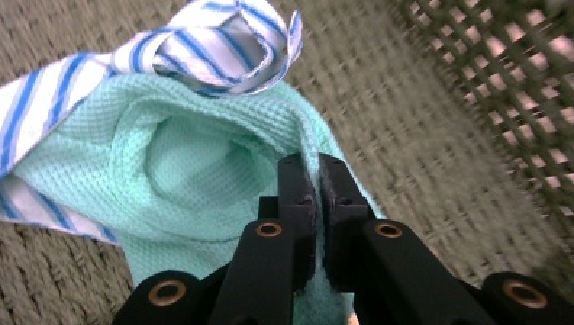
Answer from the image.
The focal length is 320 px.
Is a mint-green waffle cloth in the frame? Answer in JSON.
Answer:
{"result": true}
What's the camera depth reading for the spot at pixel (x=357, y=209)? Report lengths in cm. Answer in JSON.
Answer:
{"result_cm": 7.7}
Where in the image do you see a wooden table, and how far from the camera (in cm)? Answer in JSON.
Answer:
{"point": null, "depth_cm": null}
